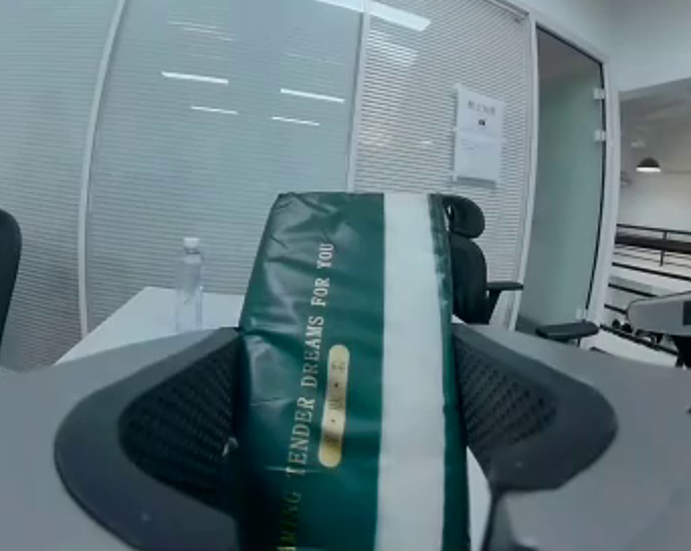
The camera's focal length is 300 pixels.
what is distance of the spot at pixel column 619, row 116 to the camera
(in mm) Return JSON.

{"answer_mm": 1664}

closer one? the spot at pixel column 172, row 35 / the spot at pixel column 116, row 305
Return JSON.

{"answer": "spot at pixel column 172, row 35"}

camera to the spot at pixel column 271, row 73 distance pls
(in mm) Return JSON.

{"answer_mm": 1022}

How far from the camera would you say the spot at pixel column 370, row 142 is in mm? Return JSON.

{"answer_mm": 1222}

Kindly provide the distance between the spot at pixel column 370, row 142 and the spot at pixel column 285, row 150. (in mm) Return JSON.

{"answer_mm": 374}

Now find how far the spot at pixel column 116, row 305 is from the spot at pixel column 271, row 73. (in mm) Return JSON.

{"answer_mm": 1169}

Tell me how far into the scene the spot at pixel column 239, row 257 sits, measured from the camera. (in mm) Return JSON.

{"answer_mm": 1210}

Tell me how far it is between the spot at pixel column 619, row 116 and the spot at pixel column 172, row 35. (in mm) Return JSON.

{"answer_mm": 2977}

